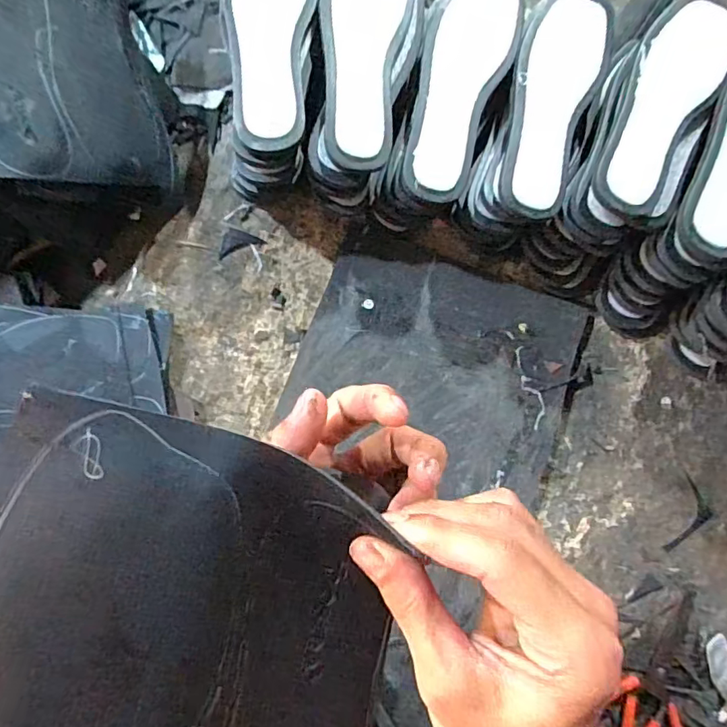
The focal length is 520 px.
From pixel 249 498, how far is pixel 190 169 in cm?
53.5

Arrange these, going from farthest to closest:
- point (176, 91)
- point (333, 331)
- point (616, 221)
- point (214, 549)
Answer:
point (176, 91) → point (333, 331) → point (616, 221) → point (214, 549)

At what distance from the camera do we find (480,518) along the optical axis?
20.8 centimetres

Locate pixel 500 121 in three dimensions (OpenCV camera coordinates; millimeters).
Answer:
(143, -253, 540)

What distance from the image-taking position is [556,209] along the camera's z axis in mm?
503

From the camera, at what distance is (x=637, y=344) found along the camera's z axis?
0.608 metres

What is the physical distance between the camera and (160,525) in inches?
7.43

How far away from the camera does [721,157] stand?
47.5cm

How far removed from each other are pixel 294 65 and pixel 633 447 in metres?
0.538

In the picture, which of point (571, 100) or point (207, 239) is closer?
point (571, 100)

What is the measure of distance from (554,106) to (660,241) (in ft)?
0.552

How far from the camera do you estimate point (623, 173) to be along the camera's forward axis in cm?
53.0

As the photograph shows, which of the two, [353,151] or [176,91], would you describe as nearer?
[353,151]

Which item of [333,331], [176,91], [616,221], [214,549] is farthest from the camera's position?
[176,91]

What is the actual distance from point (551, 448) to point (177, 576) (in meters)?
0.464

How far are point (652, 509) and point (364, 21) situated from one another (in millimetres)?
588

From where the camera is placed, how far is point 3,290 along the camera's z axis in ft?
1.787

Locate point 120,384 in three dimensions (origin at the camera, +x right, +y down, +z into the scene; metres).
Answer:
(-0.249, 0.021, 0.530)

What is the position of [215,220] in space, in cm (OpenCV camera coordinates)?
(-16.9, -16.3, 58.9)

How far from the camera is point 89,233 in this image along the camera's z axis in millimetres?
606

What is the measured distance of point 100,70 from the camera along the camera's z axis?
1.665 feet

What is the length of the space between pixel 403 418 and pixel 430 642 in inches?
3.35

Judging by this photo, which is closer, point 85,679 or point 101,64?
point 85,679
